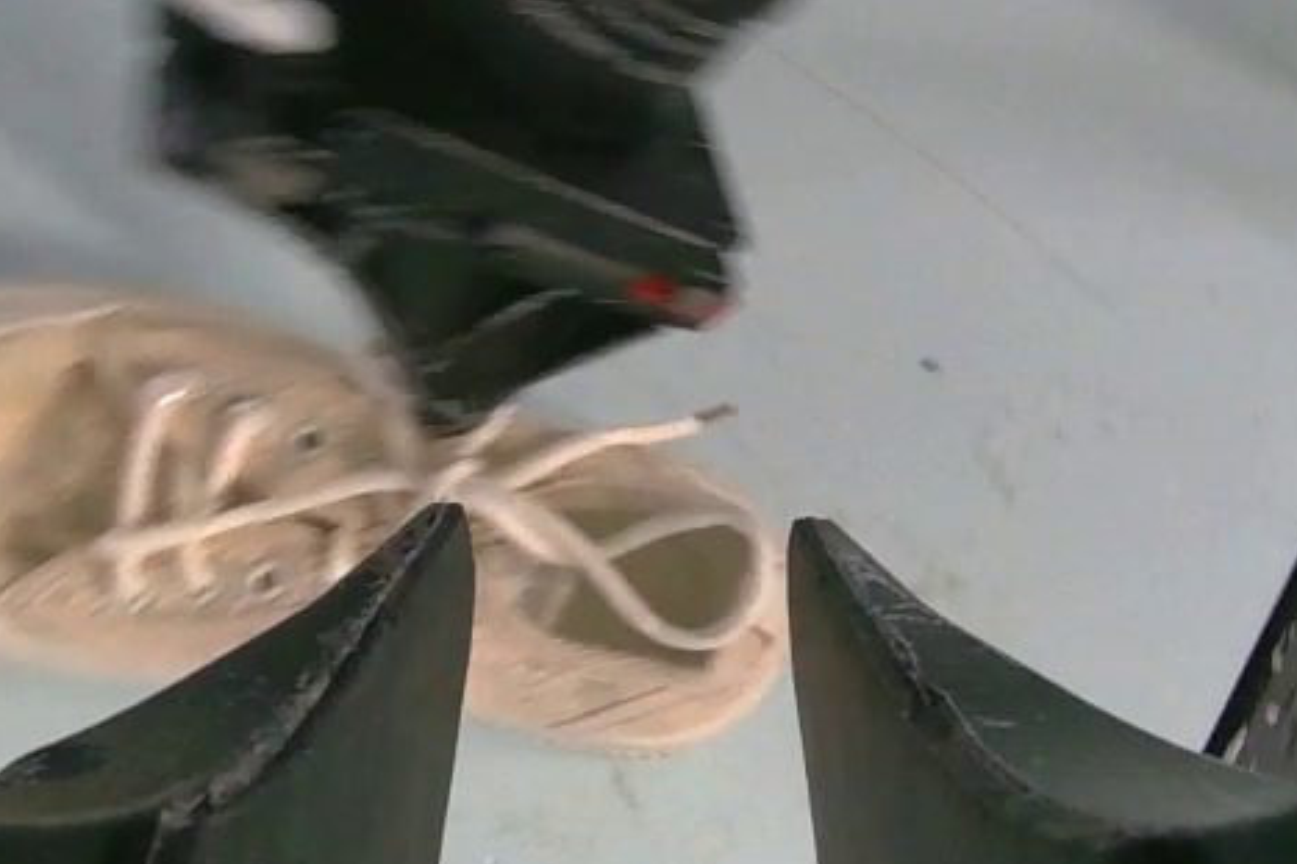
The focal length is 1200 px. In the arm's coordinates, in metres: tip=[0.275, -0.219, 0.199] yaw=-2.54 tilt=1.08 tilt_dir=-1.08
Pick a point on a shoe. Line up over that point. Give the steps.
Shoe: pixel (84, 470)
Going straight down, the gripper lands at: (508, 579)
Gap right in the image ≈ -0.098 m
Gap up in the image ≈ 0.026 m
Image right, in the arm's axes = (cos(yaw), sin(yaw)) = (cos(-2.54), sin(-2.54)) = (-0.824, -0.566)
Image up, in the arm's axes = (-sin(yaw), cos(yaw)) = (0.566, -0.824)
Move = gap right × image right + gap up × image up = -0.098 × (-0.824, -0.566) + 0.026 × (0.566, -0.824) = (0.095, 0.034) m
Goal = tip + move = (0.275, -0.219) + (0.095, 0.034) = (0.370, -0.185) m
Length of the move = √(0.095² + 0.034²) = 0.101 m
Lined up before the move (within 0.02 m)? 0.101 ≥ 0.02, so no
